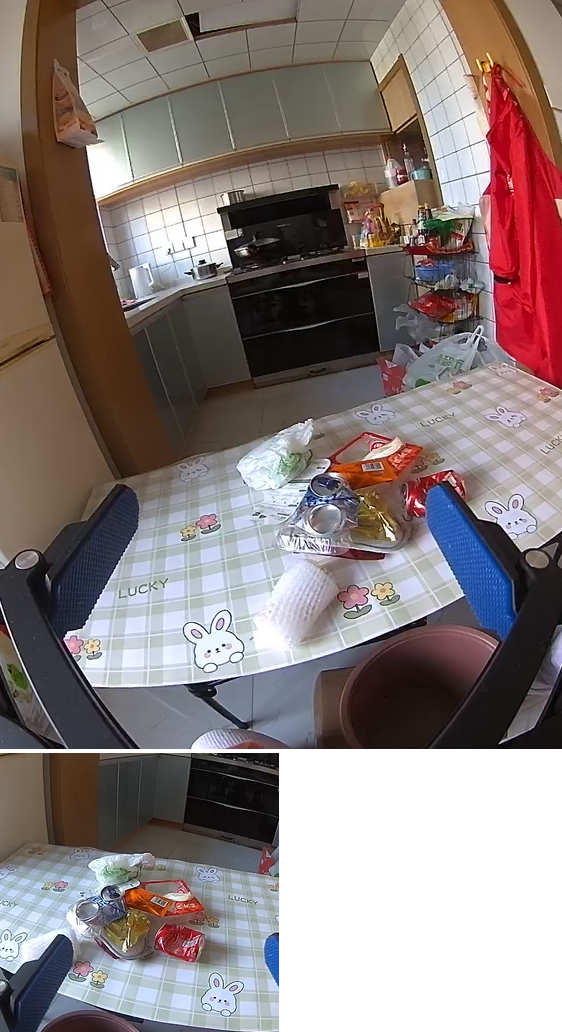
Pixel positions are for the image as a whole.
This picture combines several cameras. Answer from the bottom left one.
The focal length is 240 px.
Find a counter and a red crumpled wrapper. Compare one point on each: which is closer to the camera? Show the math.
Counter: pixel (247, 994), depth ≈ 41.6 cm
Red crumpled wrapper: pixel (180, 941), depth ≈ 49.2 cm
Depths: 41.6 < 49.2
Closer to the camera: counter
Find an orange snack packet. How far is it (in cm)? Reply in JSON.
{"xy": [149, 905], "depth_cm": 54.6}
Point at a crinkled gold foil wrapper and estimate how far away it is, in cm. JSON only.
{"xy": [130, 930], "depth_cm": 47.6}
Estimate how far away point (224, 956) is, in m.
0.504
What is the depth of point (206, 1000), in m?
0.404
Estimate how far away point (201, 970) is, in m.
0.469
